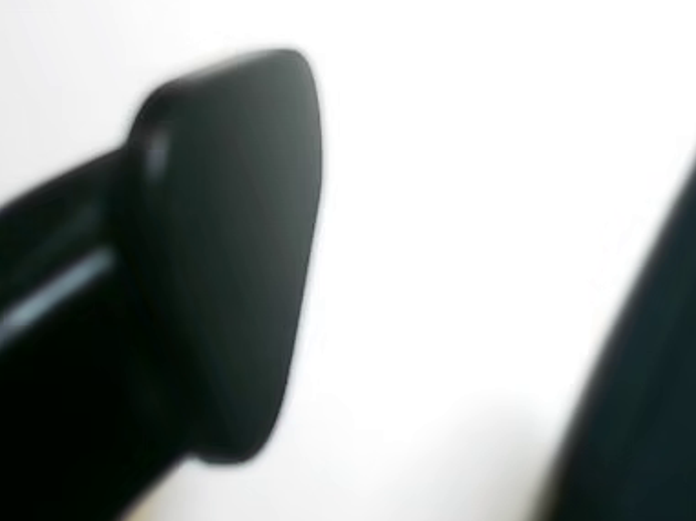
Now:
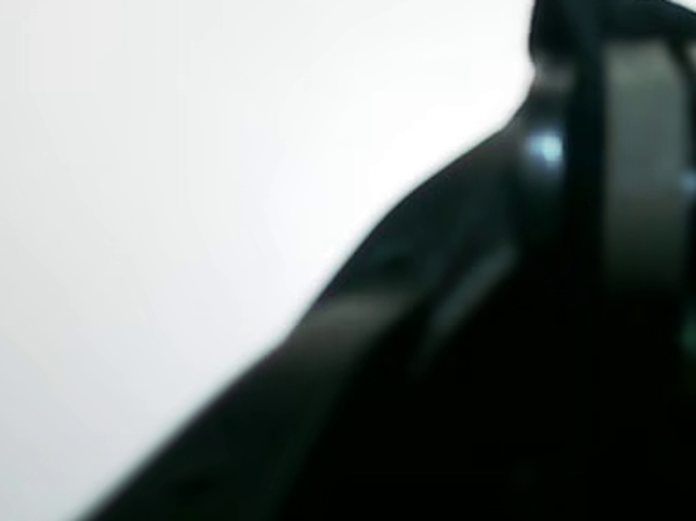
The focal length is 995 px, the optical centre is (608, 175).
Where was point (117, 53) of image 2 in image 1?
[355, 38]
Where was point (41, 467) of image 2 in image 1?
[221, 506]
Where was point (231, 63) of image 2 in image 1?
[472, 77]
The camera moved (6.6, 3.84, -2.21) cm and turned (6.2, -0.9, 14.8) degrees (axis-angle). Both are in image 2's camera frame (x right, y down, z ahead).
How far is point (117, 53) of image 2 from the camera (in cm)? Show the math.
Same point in image 1: (355, 38)
Lens distortion: small
Corrected for the turn = (355, 38) rotated by (-6.2, 0.9, -14.8) degrees = (360, 212)
Parallax in x = 360 - 117 = 243 px
Pixels from centre = 360 - 608 = -248 px
Depth = (focal length * move right - pixels from centre * move ahead) / parallax = (995 * 6.6 - (-248) * (-2.21)) / 243 = (6567 - 548.08) / 243 = 6018.92 / 243 = 24.8 cm
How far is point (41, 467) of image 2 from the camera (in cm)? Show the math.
Same point in image 1: (221, 506)
Lens distortion: small
Corrected for the turn = (221, 506) rotated by (-6.2, 0.9, -14.8) degrees = (336, 719)
Parallax in x = 336 - 41 = 295 px
Pixels from centre = 336 - 608 = -272 px
Depth = (focal length * move right - pixels from centre * move ahead) / parallax = (995 * 6.6 - (-272) * (-2.21)) / 295 = (6567 - 601.12) / 295 = 5965.88 / 295 = 20.2 cm
